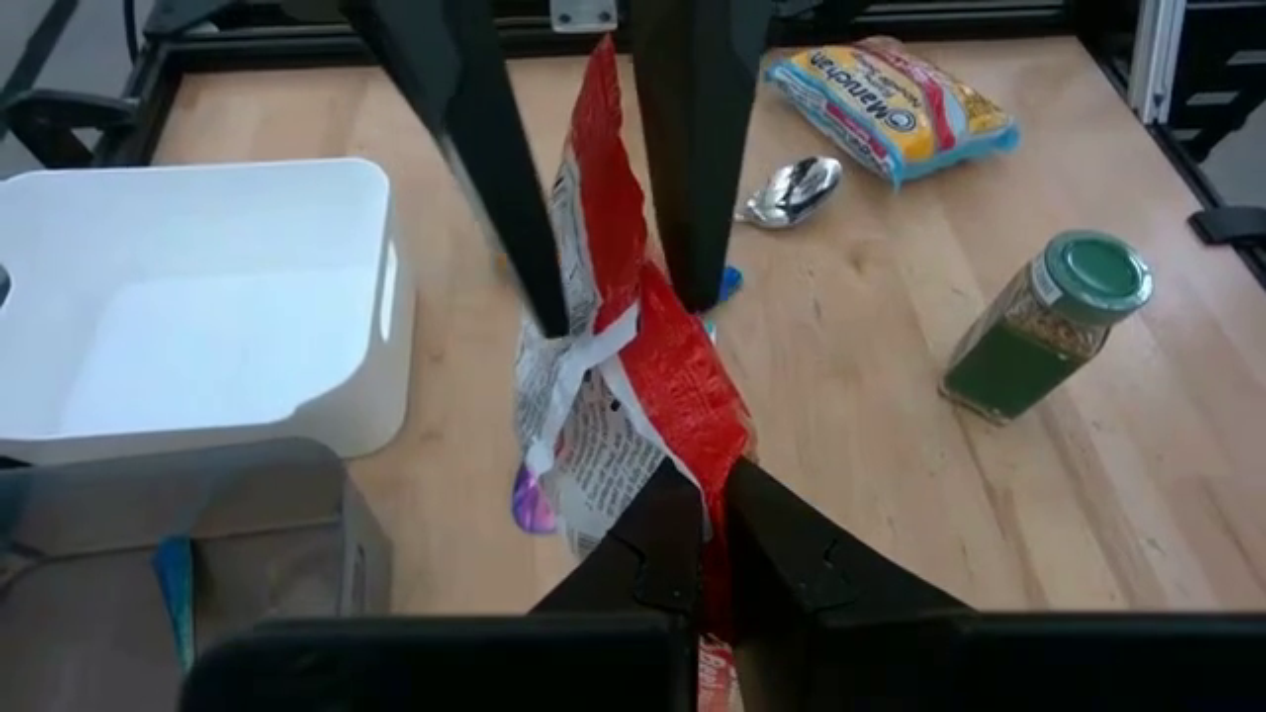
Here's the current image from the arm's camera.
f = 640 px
how wide the small spice jar at x=1035, y=337 is? ~4.7 centimeters
What distance is the small spice jar at x=1035, y=337 from the camera at? ~29.1 centimeters
Quick question, how long is the small spice jar at x=1035, y=337? ~10.8 centimeters
